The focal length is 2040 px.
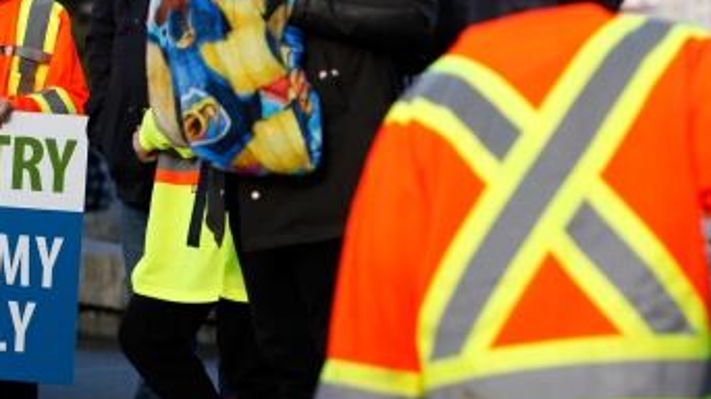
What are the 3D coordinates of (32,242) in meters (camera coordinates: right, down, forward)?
(-1.01, 0.13, 6.37)

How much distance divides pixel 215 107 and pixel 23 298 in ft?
5.89

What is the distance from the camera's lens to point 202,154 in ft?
16.0

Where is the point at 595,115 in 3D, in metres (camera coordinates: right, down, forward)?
(0.37, -0.13, 3.17)

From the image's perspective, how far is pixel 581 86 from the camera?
319 centimetres

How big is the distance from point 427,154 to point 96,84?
3.27 m

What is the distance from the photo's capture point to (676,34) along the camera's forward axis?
321 centimetres

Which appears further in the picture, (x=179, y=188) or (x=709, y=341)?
(x=179, y=188)

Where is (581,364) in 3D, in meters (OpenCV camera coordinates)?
(0.34, 0.25, 3.12)

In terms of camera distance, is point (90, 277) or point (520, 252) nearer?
point (520, 252)

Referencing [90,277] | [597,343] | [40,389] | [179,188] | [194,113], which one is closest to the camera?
[597,343]

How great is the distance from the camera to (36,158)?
6.32 metres

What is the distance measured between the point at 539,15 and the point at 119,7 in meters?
3.18

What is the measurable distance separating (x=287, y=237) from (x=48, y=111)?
1.62 meters

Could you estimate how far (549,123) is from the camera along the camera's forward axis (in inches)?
125

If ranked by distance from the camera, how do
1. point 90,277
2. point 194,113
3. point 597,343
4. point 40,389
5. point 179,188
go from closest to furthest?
point 597,343 < point 194,113 < point 179,188 < point 40,389 < point 90,277

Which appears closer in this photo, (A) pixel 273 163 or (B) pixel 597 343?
(B) pixel 597 343

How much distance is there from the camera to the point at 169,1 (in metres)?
4.80

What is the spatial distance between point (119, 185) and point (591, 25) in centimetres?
323

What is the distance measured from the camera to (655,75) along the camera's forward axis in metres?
3.17

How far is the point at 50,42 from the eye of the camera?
645 centimetres

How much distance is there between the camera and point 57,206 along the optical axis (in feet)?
20.8

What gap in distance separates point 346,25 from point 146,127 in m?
0.98
